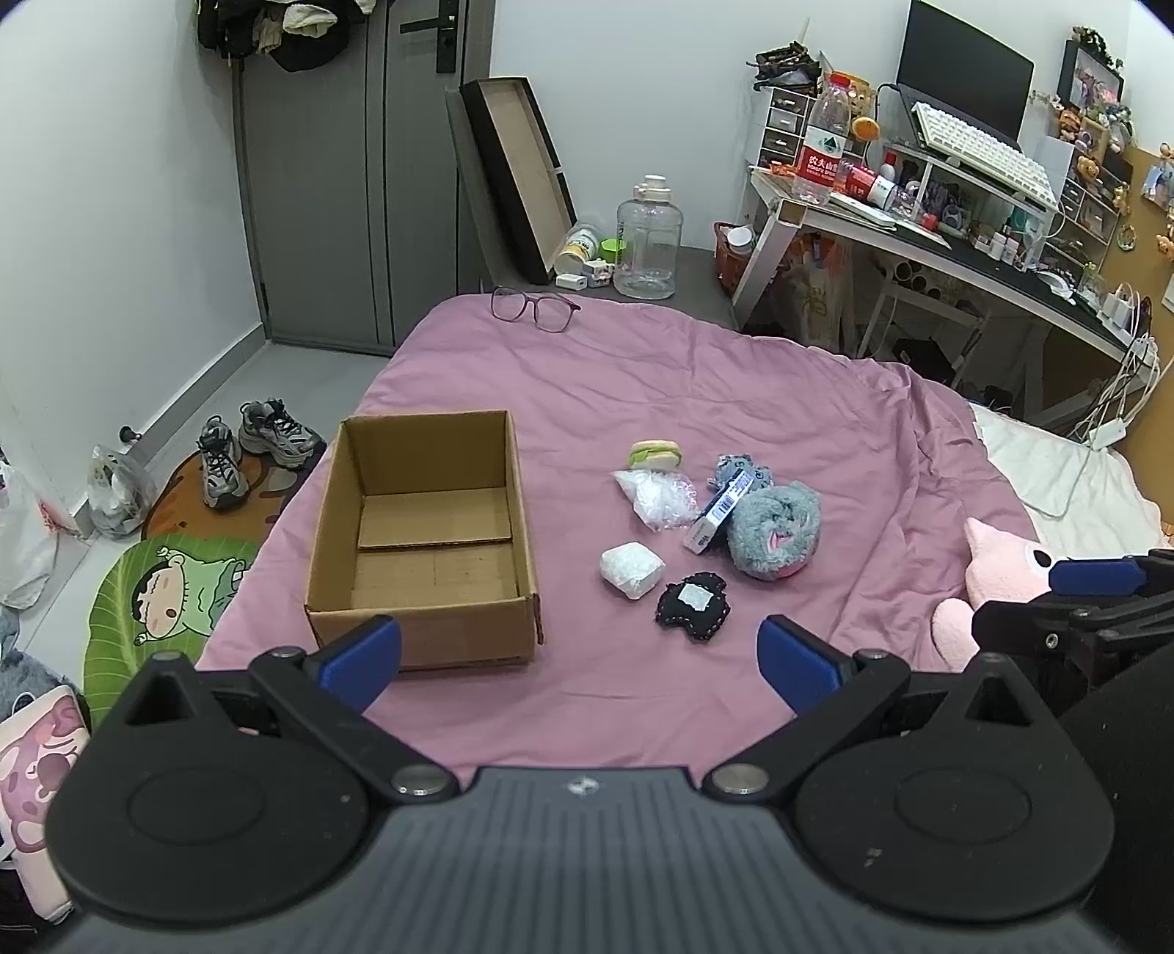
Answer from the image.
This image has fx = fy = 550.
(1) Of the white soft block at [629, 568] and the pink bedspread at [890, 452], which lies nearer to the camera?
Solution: The white soft block.
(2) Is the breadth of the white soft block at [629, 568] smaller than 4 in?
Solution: yes
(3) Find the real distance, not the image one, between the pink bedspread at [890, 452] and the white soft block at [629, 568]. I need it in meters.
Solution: About 0.427 m apart.
